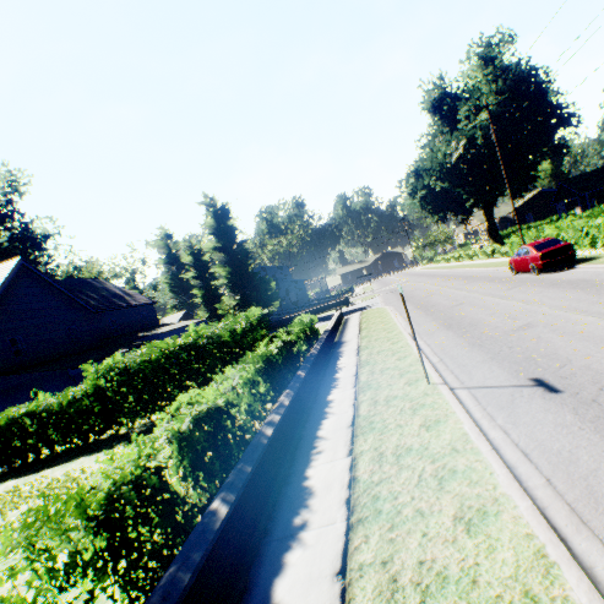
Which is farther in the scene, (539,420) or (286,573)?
(539,420)

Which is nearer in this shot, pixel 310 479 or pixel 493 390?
pixel 310 479

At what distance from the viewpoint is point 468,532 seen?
383 centimetres

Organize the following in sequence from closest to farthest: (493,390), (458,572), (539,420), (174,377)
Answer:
(458,572), (539,420), (493,390), (174,377)

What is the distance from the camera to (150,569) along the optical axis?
13.9 ft

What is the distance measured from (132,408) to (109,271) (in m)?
36.4

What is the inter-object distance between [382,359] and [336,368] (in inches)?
73.5

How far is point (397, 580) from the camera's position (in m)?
3.56

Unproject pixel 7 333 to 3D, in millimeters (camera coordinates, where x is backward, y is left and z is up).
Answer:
(-26410, 18538, -2125)

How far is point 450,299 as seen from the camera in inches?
850

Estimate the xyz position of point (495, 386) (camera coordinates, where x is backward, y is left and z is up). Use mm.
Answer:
(-7561, -3937, -1718)

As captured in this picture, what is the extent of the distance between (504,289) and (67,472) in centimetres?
1927

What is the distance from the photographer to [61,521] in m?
3.68

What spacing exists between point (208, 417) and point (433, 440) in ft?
12.0

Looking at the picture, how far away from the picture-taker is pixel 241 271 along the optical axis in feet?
138

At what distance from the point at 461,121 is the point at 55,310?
46.8 meters

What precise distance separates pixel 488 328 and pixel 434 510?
9.24 m

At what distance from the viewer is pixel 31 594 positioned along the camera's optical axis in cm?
595

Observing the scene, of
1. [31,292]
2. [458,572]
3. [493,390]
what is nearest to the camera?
[458,572]

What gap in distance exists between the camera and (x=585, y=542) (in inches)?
131

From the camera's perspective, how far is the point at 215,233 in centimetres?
4383

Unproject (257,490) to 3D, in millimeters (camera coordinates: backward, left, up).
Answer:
(-5782, 643, -2839)

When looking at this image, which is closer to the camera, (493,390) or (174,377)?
(493,390)
